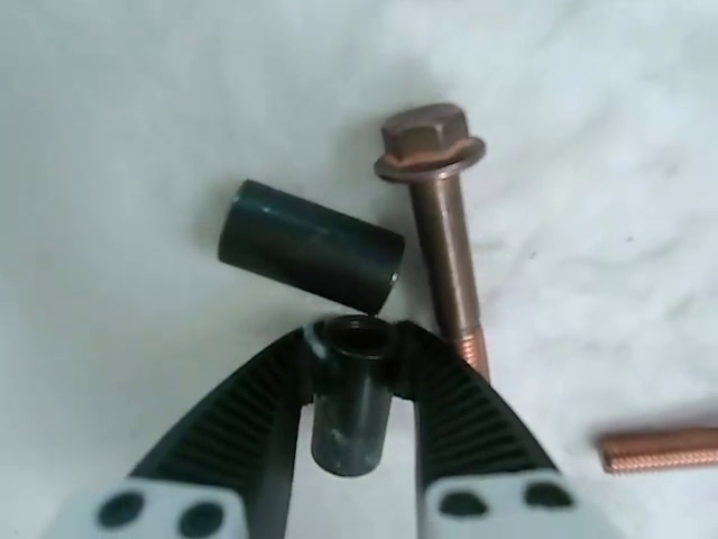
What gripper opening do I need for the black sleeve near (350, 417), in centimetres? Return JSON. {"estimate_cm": 1.9}
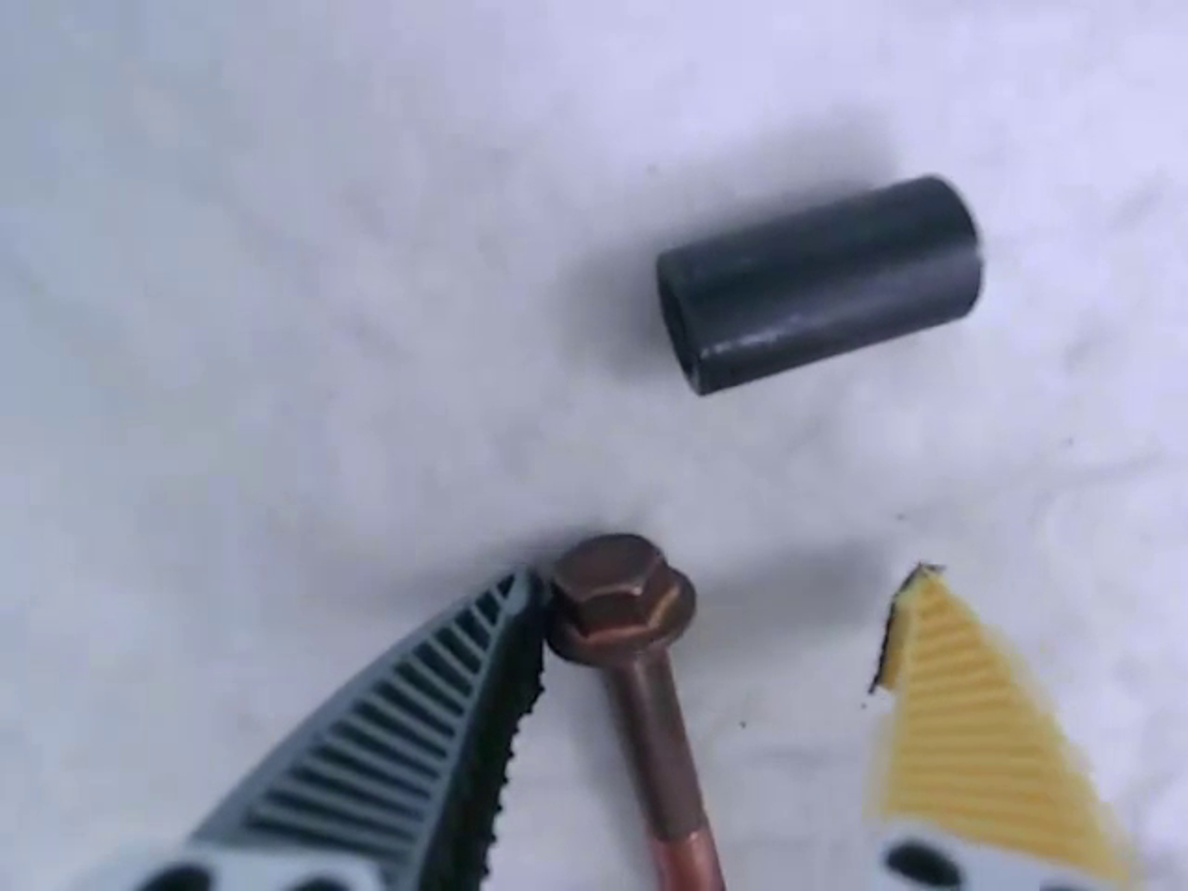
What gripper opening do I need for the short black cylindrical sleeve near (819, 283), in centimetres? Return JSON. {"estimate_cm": 1.9}
